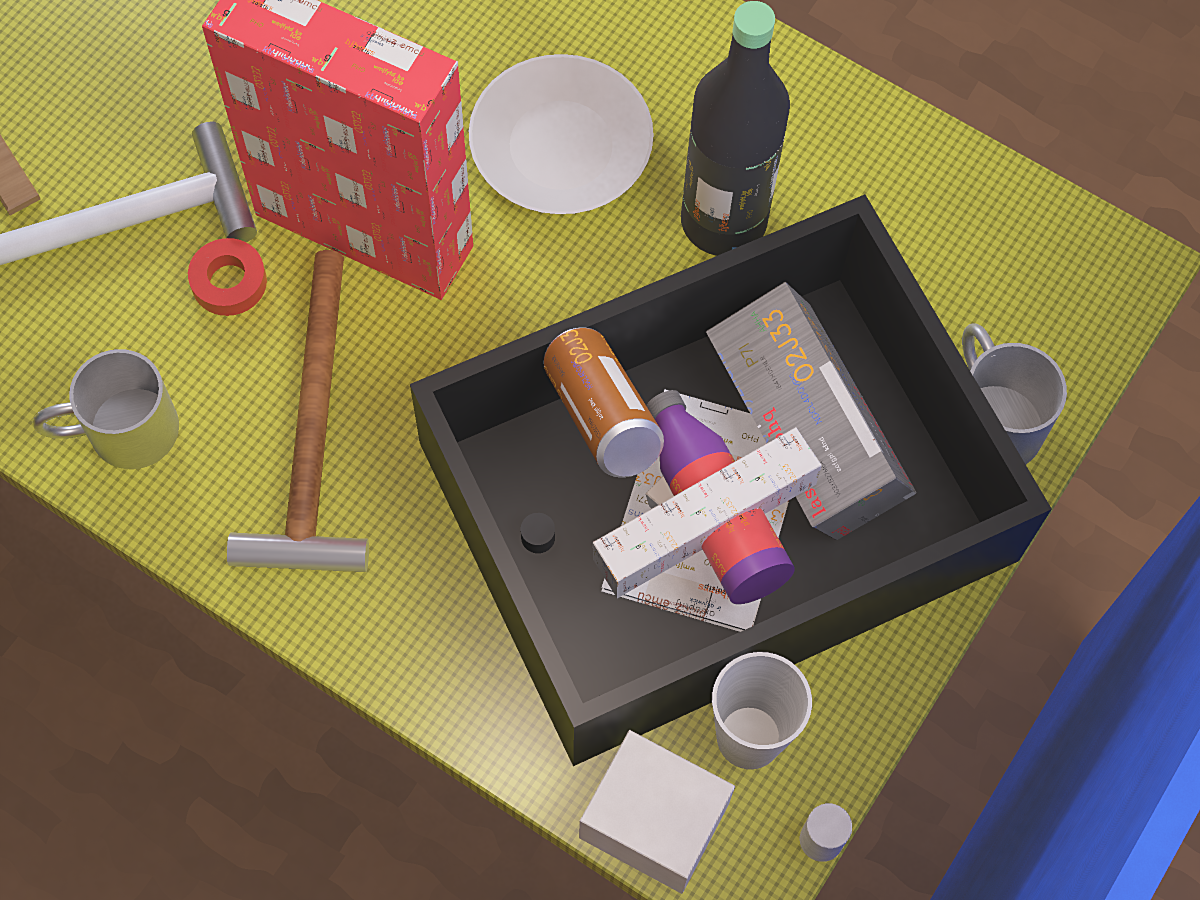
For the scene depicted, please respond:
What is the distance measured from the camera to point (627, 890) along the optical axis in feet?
5.121

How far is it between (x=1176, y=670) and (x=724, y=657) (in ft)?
1.051

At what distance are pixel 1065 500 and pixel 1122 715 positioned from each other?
1.163m

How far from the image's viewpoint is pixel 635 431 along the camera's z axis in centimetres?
149.0

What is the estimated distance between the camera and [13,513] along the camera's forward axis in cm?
264.9

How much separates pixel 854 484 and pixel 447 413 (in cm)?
32.6

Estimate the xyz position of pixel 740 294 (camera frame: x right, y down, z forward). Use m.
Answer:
(0.116, -0.128, 1.671)

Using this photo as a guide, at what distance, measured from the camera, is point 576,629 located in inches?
63.71

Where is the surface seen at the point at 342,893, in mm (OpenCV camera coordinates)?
(-313, 540, 2470)

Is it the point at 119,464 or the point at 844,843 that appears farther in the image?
the point at 119,464

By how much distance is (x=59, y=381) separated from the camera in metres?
1.696

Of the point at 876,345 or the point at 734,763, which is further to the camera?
the point at 876,345

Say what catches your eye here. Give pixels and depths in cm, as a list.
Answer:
- mug [117, 410]: 168.2 cm
- hammer [308, 450]: 164.9 cm

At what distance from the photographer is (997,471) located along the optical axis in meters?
1.576

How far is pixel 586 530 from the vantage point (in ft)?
5.415

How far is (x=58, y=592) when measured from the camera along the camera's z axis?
2.609 m

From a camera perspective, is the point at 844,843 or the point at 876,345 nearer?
the point at 844,843

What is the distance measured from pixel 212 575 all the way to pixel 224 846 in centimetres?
95.0
